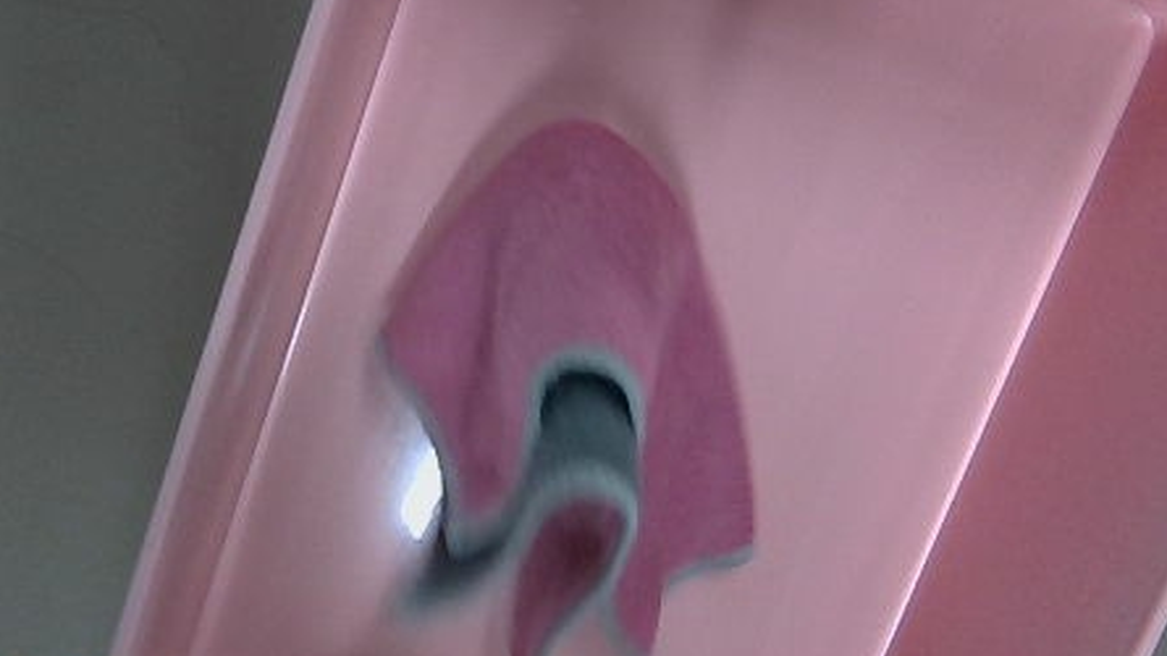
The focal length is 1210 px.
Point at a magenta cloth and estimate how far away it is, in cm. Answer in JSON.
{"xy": [562, 268], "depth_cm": 35.9}
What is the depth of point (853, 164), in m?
0.374
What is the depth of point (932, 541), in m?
0.400
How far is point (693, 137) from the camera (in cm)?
37.0
